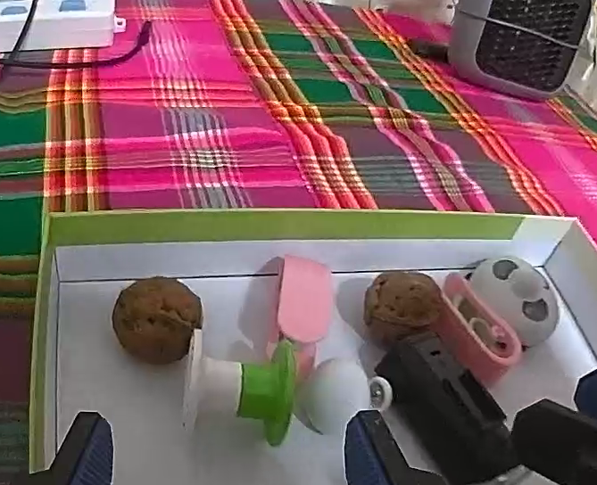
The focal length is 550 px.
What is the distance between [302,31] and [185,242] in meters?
0.29

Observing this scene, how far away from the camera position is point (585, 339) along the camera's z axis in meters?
0.24

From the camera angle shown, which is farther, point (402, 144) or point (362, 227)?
point (402, 144)

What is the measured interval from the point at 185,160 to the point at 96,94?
0.268 feet

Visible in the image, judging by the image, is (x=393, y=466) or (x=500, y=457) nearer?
(x=393, y=466)

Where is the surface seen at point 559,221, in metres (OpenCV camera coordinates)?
(0.128, -0.012, 0.248)

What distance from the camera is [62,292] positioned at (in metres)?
0.19

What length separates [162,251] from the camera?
19.8 centimetres

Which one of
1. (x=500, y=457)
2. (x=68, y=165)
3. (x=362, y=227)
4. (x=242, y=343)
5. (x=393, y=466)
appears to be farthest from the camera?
(x=68, y=165)

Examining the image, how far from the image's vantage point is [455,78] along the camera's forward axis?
0.43 metres

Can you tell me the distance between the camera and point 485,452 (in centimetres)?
16.2

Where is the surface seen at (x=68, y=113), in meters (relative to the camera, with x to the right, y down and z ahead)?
(-0.123, -0.072, 0.274)

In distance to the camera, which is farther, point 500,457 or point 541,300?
point 541,300

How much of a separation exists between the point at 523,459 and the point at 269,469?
7.9 cm

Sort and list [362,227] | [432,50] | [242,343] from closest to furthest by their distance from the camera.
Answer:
[242,343] < [362,227] < [432,50]

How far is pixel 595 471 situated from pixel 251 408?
0.10m

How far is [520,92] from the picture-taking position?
435mm

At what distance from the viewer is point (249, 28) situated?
0.41 metres

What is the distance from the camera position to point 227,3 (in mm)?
447

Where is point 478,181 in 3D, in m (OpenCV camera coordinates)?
(0.110, -0.038, 0.321)

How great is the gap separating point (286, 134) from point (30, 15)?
182mm

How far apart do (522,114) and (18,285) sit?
0.39 meters

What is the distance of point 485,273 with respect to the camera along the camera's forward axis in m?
0.23
